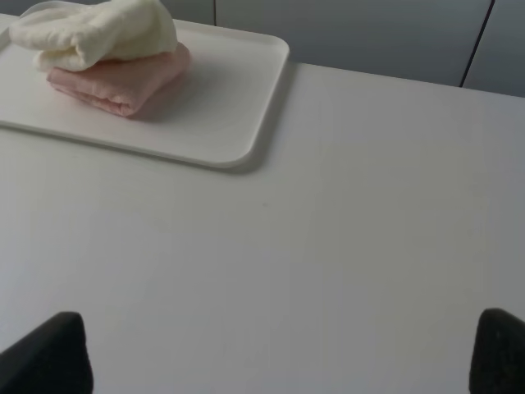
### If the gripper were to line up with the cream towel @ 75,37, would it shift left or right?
Left

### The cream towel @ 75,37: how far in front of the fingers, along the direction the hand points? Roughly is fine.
397 mm

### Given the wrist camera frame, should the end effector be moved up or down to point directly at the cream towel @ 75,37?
Up

